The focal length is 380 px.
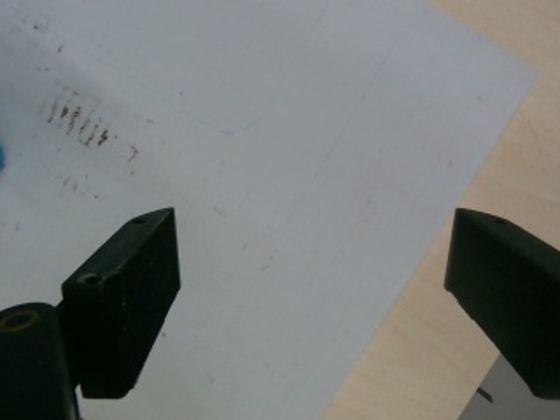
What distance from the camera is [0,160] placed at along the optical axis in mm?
354

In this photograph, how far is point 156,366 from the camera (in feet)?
1.17

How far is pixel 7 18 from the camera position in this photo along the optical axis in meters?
0.36

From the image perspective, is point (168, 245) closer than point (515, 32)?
Yes

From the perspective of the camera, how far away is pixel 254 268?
354 mm

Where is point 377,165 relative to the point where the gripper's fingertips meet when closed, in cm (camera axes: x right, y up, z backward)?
(8.1, 4.8, -23.8)

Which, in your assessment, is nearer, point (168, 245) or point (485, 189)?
point (168, 245)

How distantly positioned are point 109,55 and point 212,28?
10.1 centimetres

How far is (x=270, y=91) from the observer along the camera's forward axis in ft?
1.16

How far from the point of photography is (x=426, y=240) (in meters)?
0.35

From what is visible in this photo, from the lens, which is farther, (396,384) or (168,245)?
(396,384)

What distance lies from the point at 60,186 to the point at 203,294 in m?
0.17

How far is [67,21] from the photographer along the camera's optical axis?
1.172 feet

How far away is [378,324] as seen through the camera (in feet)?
1.16

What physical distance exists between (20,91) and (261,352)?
337 mm

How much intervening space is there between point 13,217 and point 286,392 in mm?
308

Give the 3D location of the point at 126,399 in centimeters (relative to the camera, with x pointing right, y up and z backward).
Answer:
(-14.5, -18.1, -35.9)

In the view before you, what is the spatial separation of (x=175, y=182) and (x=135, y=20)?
15.9 cm

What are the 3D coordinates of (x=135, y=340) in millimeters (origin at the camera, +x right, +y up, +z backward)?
(-29, -26, -75)

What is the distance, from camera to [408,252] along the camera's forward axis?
35.2cm

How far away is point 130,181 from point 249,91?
0.14 metres

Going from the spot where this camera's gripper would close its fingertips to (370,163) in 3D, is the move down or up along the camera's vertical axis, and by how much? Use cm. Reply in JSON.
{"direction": "up", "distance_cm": 4.9}

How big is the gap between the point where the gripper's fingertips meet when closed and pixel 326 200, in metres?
0.24

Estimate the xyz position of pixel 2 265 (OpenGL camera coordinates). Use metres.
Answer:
(-0.265, -0.053, -0.360)

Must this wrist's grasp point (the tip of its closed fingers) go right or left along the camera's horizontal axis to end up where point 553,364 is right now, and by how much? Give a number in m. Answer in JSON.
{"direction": "right", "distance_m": 0.042}
